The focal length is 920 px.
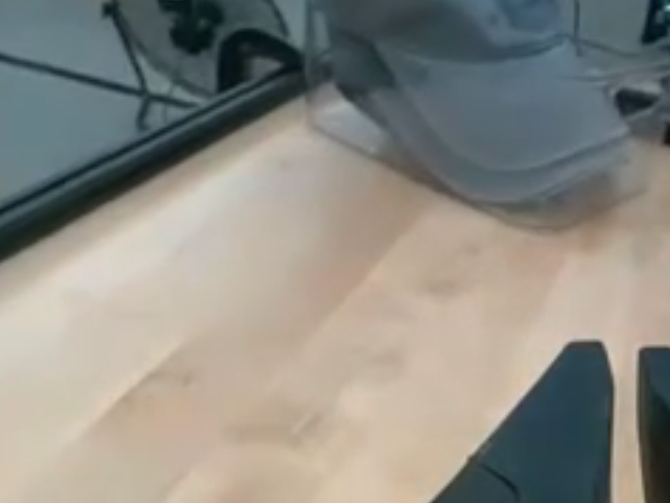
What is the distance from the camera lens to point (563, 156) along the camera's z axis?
1.871 ft

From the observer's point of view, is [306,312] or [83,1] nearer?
[306,312]

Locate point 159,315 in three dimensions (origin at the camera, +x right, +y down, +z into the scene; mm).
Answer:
(-80, 30, 460)

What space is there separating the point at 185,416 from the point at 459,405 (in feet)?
0.380

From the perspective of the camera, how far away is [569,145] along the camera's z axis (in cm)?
57.1

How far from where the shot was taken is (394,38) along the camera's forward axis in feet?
1.919

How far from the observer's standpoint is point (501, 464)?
73 millimetres

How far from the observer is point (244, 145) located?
64.8 cm

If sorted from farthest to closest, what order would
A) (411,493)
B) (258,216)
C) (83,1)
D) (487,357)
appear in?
(83,1)
(258,216)
(487,357)
(411,493)

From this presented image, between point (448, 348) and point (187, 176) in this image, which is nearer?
point (448, 348)

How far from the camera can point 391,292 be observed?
1.610 ft

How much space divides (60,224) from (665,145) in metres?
0.462

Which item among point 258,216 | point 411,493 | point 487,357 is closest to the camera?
point 411,493

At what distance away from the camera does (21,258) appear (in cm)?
49.7

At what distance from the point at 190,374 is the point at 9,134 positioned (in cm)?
226.3

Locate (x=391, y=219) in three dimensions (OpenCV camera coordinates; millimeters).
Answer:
(36, -20, 564)

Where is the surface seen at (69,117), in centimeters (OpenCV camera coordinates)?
(-69.7, -36.7, 264.9)

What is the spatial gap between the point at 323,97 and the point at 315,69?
0.91 inches

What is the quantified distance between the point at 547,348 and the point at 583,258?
10.5 cm

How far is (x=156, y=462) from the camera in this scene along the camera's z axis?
1.224ft

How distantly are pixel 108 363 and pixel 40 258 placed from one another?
0.099m

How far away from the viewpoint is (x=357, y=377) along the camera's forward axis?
425 millimetres
